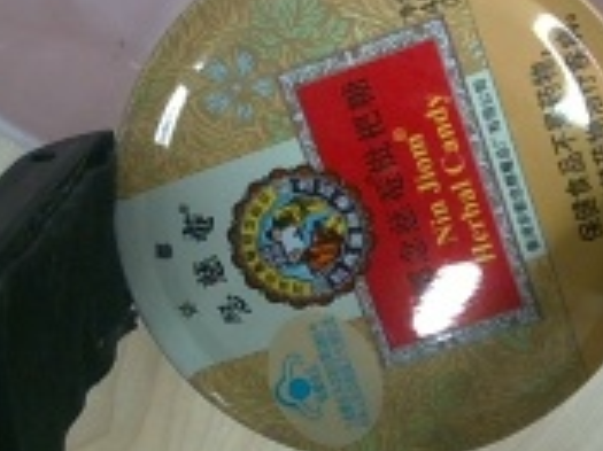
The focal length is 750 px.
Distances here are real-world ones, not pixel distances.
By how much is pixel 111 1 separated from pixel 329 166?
19.4cm

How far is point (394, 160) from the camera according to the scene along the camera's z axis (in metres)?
0.090

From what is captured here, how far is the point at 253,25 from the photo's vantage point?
8.8 centimetres

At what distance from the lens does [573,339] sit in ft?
0.311

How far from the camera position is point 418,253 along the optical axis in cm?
9.2

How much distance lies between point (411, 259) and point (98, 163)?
40 millimetres

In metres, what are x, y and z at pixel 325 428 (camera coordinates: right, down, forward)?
(0.003, 0.026, 0.098)

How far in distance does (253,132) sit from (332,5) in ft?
0.059

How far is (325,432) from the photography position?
99mm

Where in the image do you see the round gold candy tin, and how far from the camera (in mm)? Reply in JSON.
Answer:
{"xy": [387, 191], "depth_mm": 91}

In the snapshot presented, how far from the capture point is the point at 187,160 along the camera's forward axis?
0.301 feet

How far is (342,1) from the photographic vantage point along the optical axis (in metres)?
0.086

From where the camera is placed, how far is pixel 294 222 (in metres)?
0.092

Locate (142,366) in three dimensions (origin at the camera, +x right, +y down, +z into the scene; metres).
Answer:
(-0.059, 0.053, 0.288)

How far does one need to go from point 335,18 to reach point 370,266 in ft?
0.100
